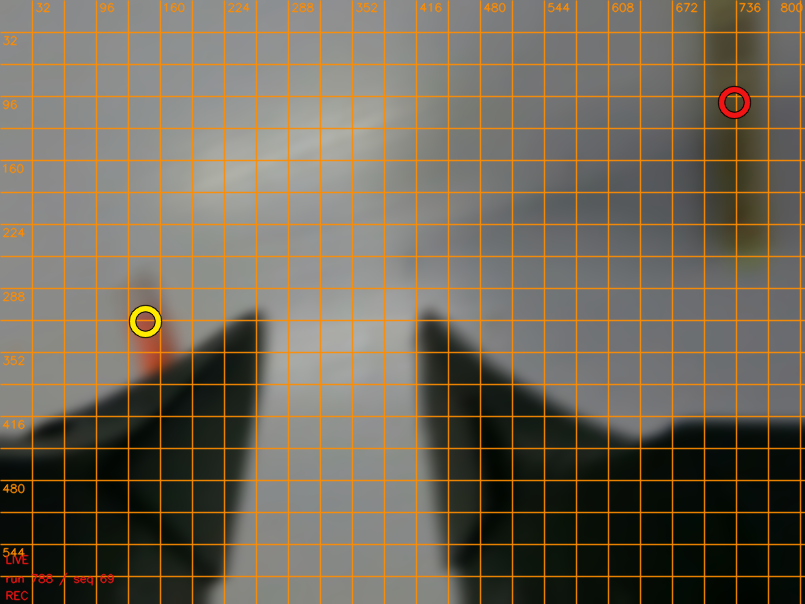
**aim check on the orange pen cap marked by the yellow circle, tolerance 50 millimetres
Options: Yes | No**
No

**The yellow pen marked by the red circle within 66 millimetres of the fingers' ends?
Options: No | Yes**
No

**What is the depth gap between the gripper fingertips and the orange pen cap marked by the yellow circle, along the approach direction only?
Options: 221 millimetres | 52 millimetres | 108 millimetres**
52 millimetres

